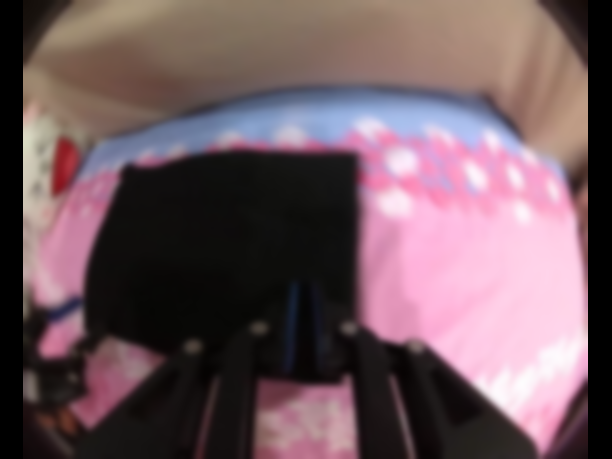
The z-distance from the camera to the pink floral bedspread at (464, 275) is 15.8 centimetres.
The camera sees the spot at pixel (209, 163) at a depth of 23.4 centimetres.
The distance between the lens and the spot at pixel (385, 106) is 24.6 centimetres.
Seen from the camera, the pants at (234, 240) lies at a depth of 19.1 centimetres.
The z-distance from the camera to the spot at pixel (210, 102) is 30.0 centimetres.
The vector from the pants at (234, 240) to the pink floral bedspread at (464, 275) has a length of 21.4 centimetres.
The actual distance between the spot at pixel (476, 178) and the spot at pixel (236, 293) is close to 28.5 centimetres.
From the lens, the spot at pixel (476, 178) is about 19.2 centimetres away.
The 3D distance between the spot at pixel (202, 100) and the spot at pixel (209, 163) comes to 16.3 centimetres.
